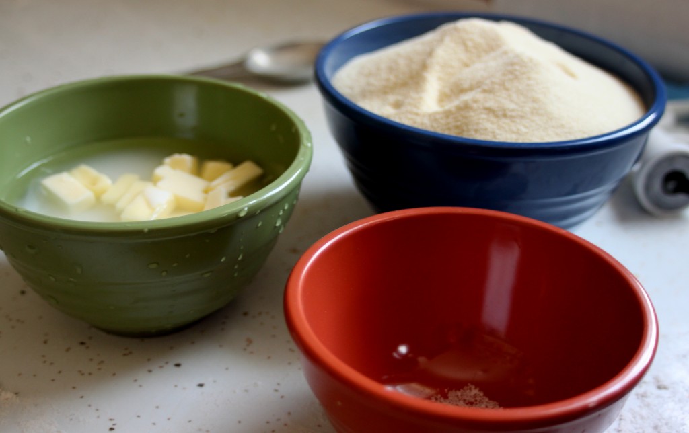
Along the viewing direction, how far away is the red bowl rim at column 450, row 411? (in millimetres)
355 millimetres.
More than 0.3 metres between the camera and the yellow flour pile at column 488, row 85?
Yes.
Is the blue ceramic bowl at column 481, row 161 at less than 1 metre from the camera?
Yes.
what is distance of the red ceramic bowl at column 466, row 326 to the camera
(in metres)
0.464 metres.
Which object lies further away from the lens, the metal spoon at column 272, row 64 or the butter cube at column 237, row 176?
The metal spoon.
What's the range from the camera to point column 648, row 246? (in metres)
0.551 metres.
